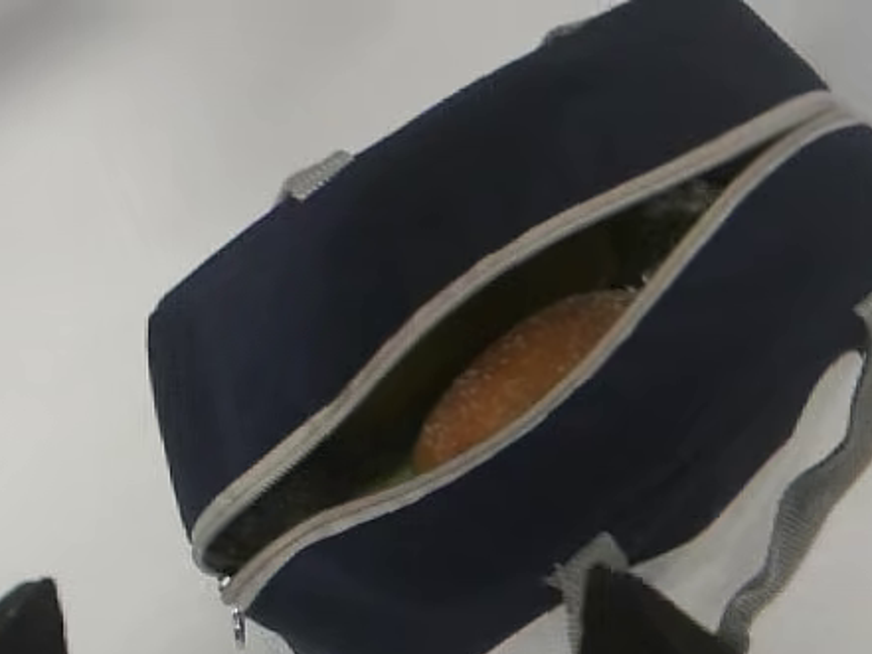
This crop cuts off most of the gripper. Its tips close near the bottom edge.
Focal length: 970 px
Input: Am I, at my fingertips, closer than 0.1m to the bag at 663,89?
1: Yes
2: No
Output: 2
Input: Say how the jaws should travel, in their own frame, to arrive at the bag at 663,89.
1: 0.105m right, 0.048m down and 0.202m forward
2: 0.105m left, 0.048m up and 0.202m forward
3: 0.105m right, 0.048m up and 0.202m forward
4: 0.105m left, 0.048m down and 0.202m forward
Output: 3
